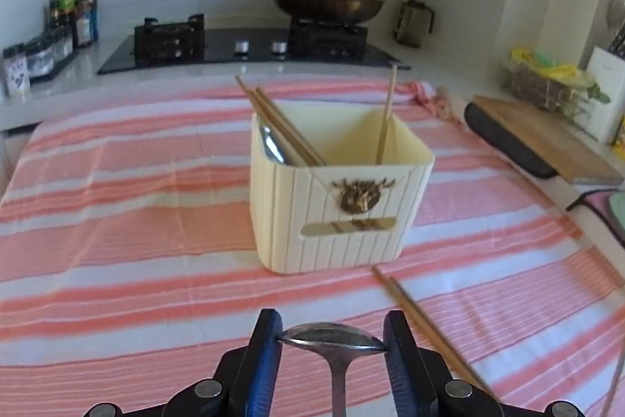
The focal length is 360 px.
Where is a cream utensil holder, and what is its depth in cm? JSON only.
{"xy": [311, 215], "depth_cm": 31.4}
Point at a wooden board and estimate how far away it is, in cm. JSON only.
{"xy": [542, 131], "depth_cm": 62.0}
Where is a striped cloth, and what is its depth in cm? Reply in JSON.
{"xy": [117, 270], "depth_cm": 31.6}
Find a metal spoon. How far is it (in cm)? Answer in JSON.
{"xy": [334, 341], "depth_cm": 11.9}
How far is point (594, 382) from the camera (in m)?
0.288
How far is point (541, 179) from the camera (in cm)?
55.0
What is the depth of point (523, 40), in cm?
86.1
